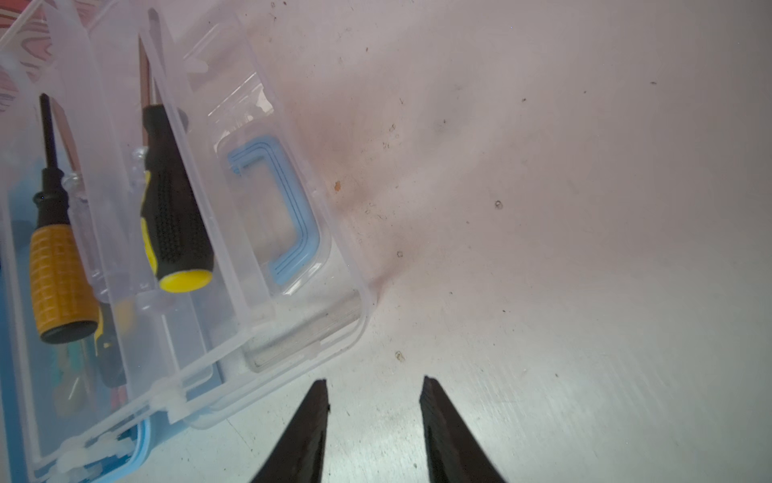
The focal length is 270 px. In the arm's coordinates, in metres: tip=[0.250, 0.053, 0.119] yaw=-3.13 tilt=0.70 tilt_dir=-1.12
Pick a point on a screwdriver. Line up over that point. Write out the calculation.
Screwdriver: at (178, 247)
Going straight down, the gripper lands at: (418, 336)
Error right in the picture: about -0.080 m
Error up in the picture: about 0.050 m
Picture right, in the arm's axes = (cos(yaw), sin(yaw)) = (cos(-3.13), sin(-3.13)) = (-1.000, -0.012)
Picture up, in the arm's axes = (-sin(yaw), cos(yaw)) = (0.012, -1.000)
Move = error right * picture right + error up * picture up = -0.080 * (-1.000, -0.012) + 0.050 * (0.012, -1.000) = (0.081, -0.049) m
New position = tip + move = (0.250, 0.053) + (0.081, -0.049) = (0.331, 0.004) m
Length of the move = sqrt(0.081^2 + (-0.049)^2) = 0.095 m
Lined up before moving (within 0.02 m)? 0.095 >= 0.02, so no
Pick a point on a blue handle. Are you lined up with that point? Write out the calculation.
Blue handle: at (263, 148)
Going straight down, the gripper lands at: (418, 336)
Error right in the picture: about -0.142 m
Error up in the picture: about 0.157 m
Picture right, in the arm's axes = (cos(yaw), sin(yaw)) = (cos(-3.13), sin(-3.13)) = (-1.000, -0.012)
Picture up, in the arm's axes = (-sin(yaw), cos(yaw)) = (0.012, -1.000)
Move = error right * picture right + error up * picture up = -0.142 * (-1.000, -0.012) + 0.157 * (0.012, -1.000) = (0.144, -0.155) m
New position = tip + move = (0.250, 0.053) + (0.144, -0.155) = (0.394, -0.102) m
Length of the move = sqrt(0.144^2 + (-0.155)^2) = 0.212 m
Lined up (within 0.02 m)? 0.212 >= 0.02, so no
